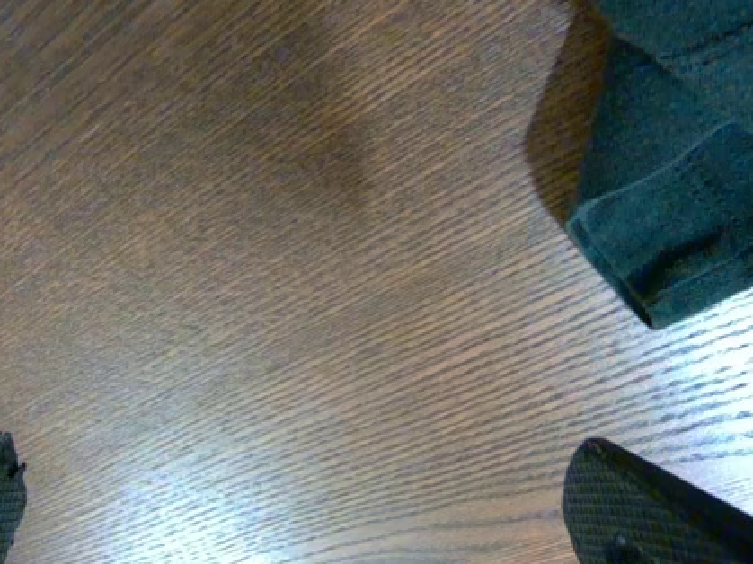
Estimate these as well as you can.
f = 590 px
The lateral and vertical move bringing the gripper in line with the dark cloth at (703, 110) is 7.7 centimeters right and 5.0 centimeters up.
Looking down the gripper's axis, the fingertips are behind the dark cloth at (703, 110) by 3.8 centimeters.
